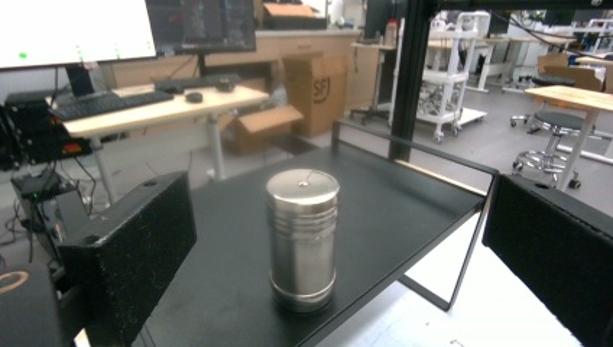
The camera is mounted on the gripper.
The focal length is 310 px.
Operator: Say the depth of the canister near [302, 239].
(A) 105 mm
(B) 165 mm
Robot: B
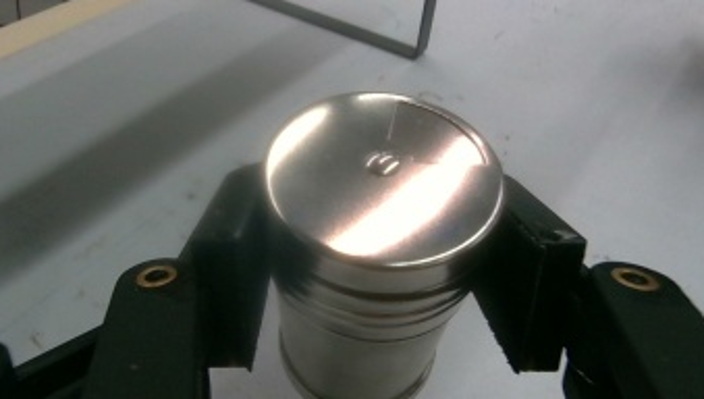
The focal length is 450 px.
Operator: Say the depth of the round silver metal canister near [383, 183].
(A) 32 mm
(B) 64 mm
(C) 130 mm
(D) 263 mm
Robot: B
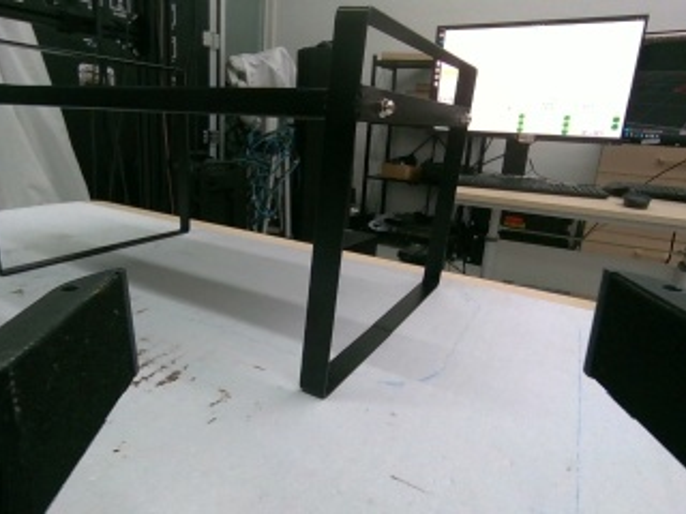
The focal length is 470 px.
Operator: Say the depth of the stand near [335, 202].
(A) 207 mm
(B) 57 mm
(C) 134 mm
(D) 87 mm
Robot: A
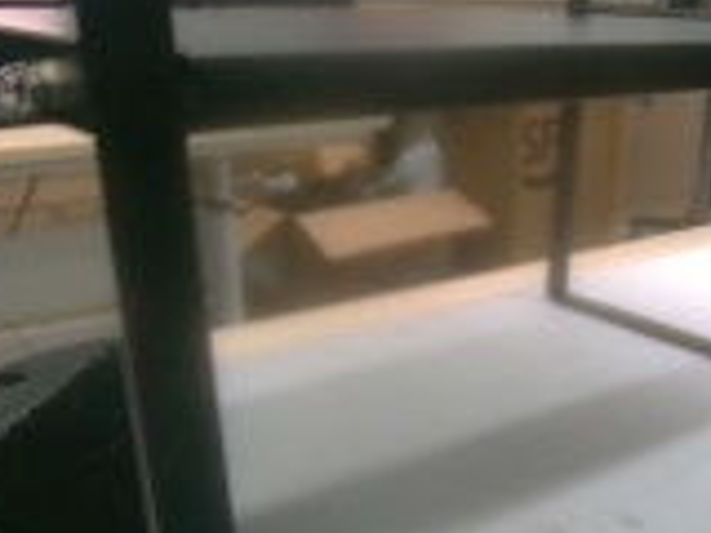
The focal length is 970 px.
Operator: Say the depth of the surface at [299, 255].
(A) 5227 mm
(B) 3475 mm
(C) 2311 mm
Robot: C
